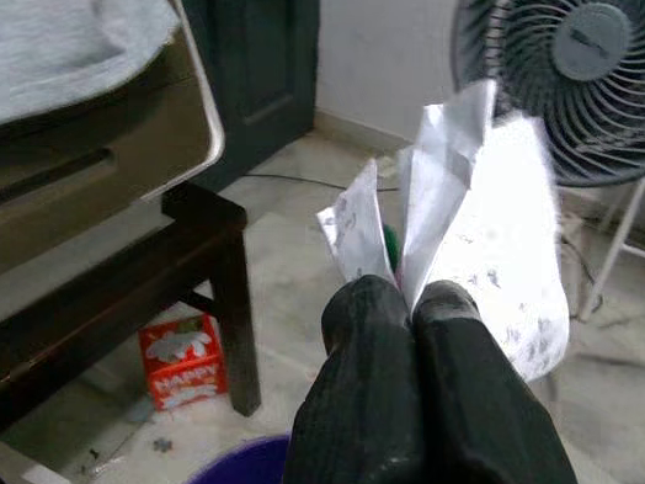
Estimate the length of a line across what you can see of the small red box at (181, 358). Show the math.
Real size: about 14.2 cm
Endpoints: (174, 322), (191, 400)
Apparent size = sqrt((191 - 174)^2 + (400 - 322)^2) = 80 px
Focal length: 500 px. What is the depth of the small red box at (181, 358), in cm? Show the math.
Distance = focal length * real size / apparent size = 500 * 14.2 / 80 = 88.8 cm
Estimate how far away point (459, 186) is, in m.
0.10
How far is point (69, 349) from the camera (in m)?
0.48
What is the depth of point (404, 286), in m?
0.10
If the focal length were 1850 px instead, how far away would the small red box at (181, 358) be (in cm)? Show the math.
Distance = focal length * real size / apparent size = 1850 * 14.2 / 80 = 328.4 cm
